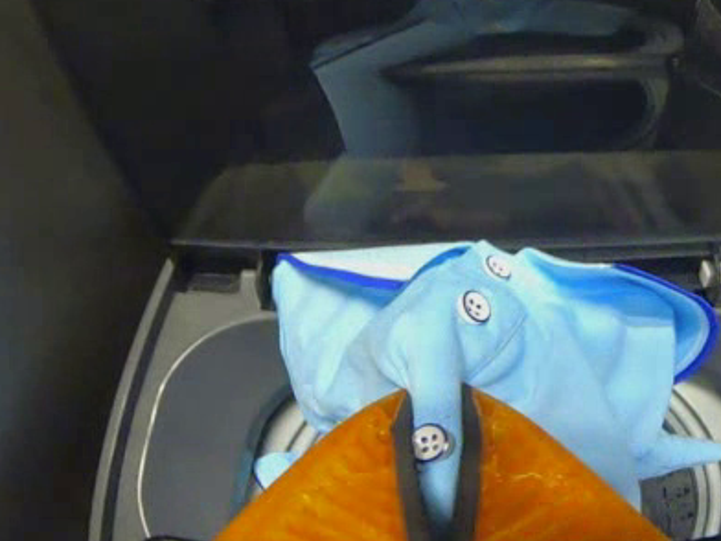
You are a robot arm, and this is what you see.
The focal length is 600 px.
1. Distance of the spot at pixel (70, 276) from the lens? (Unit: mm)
296
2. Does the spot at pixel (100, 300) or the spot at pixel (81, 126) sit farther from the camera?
spot at pixel (100, 300)
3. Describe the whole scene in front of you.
A light blue cloth item with darker blue edging and white buttons is spread across the opening of a grey top-loading washing machine. Behind it, a dark, shiny lid stands open and reflects the cloth. Your orange gripper fingers with dark tips reach in from the bottom, on either side of a fold of the cloth.
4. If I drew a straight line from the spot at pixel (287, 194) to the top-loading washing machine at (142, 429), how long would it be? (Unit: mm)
162
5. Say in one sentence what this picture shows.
Your orange gripper fingers are at a light blue cloth item with buttons on it, which lies over the opening of a top-loading washing machine.
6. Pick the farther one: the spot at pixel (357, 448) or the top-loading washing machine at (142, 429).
top-loading washing machine at (142, 429)
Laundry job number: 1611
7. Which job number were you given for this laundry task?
The laundry job number is 1611.
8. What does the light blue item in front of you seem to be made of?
Soft fabric
